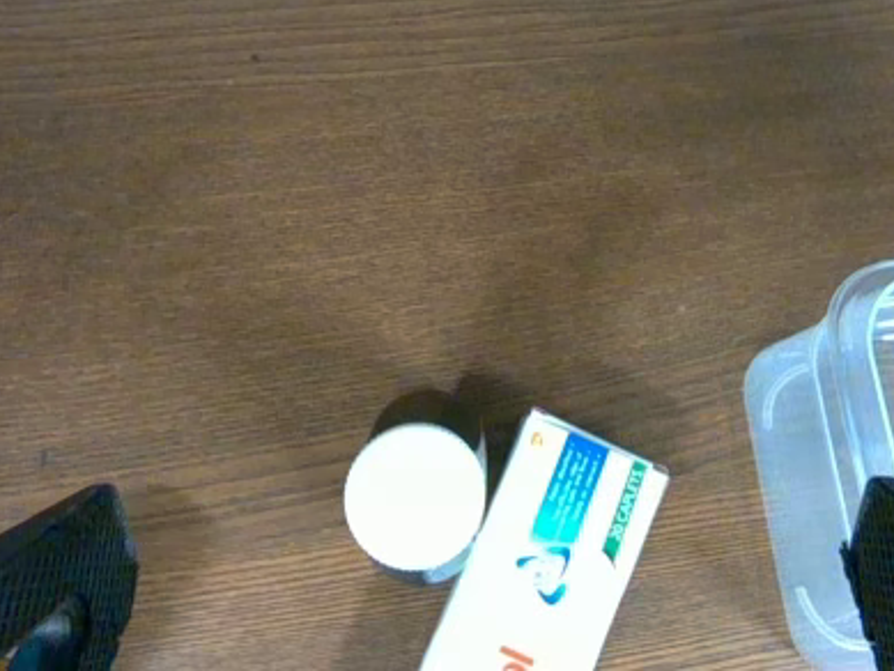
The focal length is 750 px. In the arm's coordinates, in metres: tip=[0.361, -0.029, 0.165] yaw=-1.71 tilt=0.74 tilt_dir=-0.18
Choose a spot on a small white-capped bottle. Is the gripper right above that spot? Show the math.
Small white-capped bottle: pixel (412, 499)
Going straight down, the gripper lands at: (481, 505)
Offset right in the image ≈ -0.015 m
Offset up in the image ≈ 0.001 m
Image right, in the arm's axes = (cos(yaw), sin(yaw)) = (cos(-1.71), sin(-1.71)) = (-0.139, -0.990)
Image up, in the arm's axes = (-sin(yaw), cos(yaw)) = (0.990, -0.139)
Move = offset right * image right + offset up * image up = -0.015 * (-0.139, -0.990) + 0.001 * (0.990, -0.139) = (0.003, 0.015) m
Goal = tip + move = (0.361, -0.029) + (0.003, 0.015) = (0.364, -0.014) m
Length of the move = sqrt(0.003^2 + 0.015^2) = 0.015 m
Lined up (within 0.02 m)? 0.015 < 0.02, so yes
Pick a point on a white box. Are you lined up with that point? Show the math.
White box: pixel (543, 557)
Going straight down, the gripper lands at: (481, 505)
Offset right in the image ≈ 0.021 m
Offset up in the image ≈ -0.017 m
Image right, in the arm's axes = (cos(yaw), sin(yaw)) = (cos(-1.71), sin(-1.71)) = (-0.139, -0.990)
Image up, in the arm's axes = (-sin(yaw), cos(yaw)) = (0.990, -0.139)
Move = offset right * image right + offset up * image up = 0.021 * (-0.139, -0.990) + (-0.017) * (0.990, -0.139) = (-0.020, -0.018) m
Goal = tip + move = (0.361, -0.029) + (-0.020, -0.018) = (0.341, -0.047) m
Length of the move = sqrt((-0.020)^2 + (-0.018)^2) = 0.027 m
Lined up (within 0.02 m)? 0.027 >= 0.02, so no
